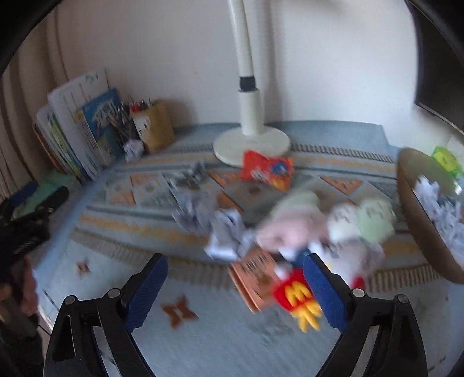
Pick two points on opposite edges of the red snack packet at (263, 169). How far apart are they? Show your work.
Physical span ≈ 8.2 cm
Edges: (242, 165), (292, 176)
Apparent span = √((292 − 242)² + (176 − 165)²) = 51 px
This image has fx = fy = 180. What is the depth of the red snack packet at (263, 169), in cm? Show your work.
Depth = focal length × physical span / apparent span = 180 × 8.2 / 51 = 28.9 cm
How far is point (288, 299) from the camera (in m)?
0.139
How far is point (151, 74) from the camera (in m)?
0.346
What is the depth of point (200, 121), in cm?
44.7
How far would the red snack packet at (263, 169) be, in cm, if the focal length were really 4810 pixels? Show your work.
Depth = focal length × physical span / apparent span = 4810 × 8.2 / 51 = 773.4 cm
